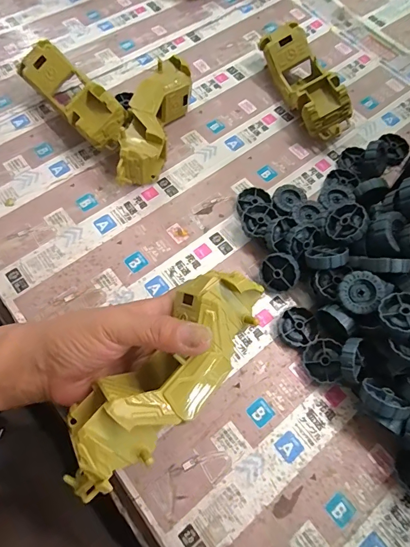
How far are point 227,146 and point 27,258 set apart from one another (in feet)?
0.885

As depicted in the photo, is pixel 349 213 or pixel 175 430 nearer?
pixel 175 430

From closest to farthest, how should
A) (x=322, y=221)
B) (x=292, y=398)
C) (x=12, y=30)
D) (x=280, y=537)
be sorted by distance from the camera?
(x=280, y=537) < (x=292, y=398) < (x=322, y=221) < (x=12, y=30)

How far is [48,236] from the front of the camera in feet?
1.316

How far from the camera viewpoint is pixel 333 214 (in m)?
0.371

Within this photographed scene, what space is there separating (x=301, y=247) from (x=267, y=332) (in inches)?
3.61

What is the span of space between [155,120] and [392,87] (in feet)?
1.126

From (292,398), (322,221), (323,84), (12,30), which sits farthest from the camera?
(12,30)

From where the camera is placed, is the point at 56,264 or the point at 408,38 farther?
the point at 408,38

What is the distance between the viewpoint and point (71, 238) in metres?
0.401

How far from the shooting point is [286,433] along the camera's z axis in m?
0.324

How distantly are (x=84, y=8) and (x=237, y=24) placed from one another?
0.243m

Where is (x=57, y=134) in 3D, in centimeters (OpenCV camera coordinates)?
(-18.4, -17.3, 46.2)

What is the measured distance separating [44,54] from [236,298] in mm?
388

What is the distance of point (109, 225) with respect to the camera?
41.0cm

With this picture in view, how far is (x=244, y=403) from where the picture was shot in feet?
1.095

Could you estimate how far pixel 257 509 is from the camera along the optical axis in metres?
0.299

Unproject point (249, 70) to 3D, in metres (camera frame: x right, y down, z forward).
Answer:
(0.063, -0.287, 0.524)

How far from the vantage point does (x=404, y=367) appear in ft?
0.994

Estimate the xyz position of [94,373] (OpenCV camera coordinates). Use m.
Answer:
(-0.077, 0.070, 0.261)

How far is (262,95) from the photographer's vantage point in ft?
1.649

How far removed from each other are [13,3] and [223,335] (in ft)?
2.190

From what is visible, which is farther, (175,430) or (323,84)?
(323,84)
